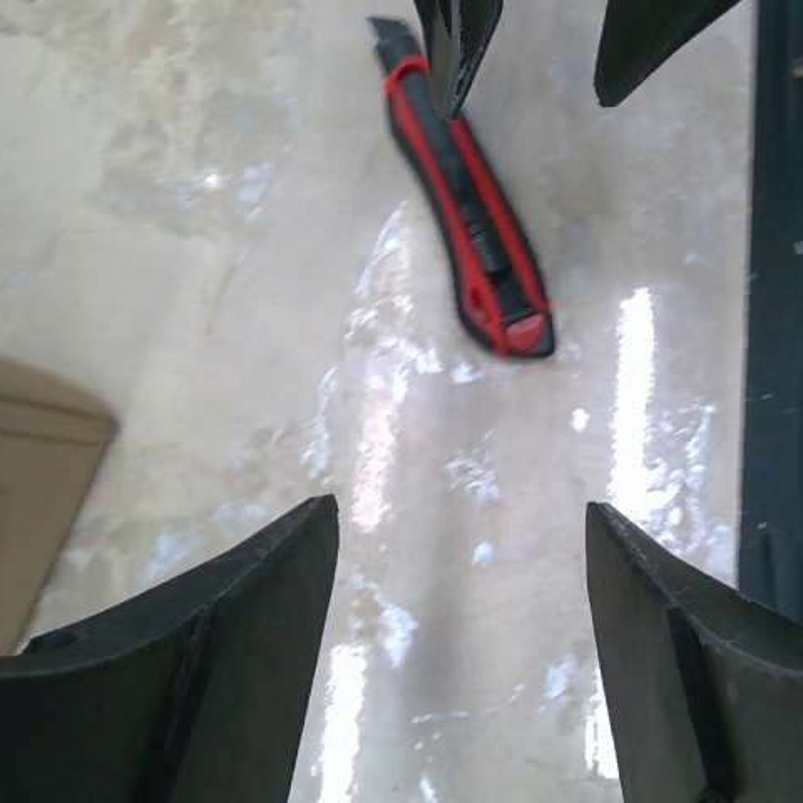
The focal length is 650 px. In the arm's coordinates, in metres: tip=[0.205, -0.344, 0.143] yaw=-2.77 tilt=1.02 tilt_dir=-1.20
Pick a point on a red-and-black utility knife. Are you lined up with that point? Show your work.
Red-and-black utility knife: at (502, 301)
Where the gripper would land if it went straight down: (473, 518)
Offset right in the image ≈ 0.012 m
Offset up in the image ≈ 0.089 m
Image right, in the arm's axes = (cos(yaw), sin(yaw)) = (cos(-2.77), sin(-2.77)) = (-0.932, -0.363)
Image up, in the arm's axes = (-sin(yaw), cos(yaw)) = (0.363, -0.932)
Move = offset right × image right + offset up × image up = 0.012 × (-0.932, -0.363) + 0.089 × (0.363, -0.932) = (0.021, -0.087) m
New position = tip + move = (0.205, -0.344) + (0.021, -0.087) = (0.226, -0.431) m
Distance to move = √(0.021² + (-0.087)²) = 0.089 m
Lined up (within 0.02 m)? 0.089 ≥ 0.02, so no
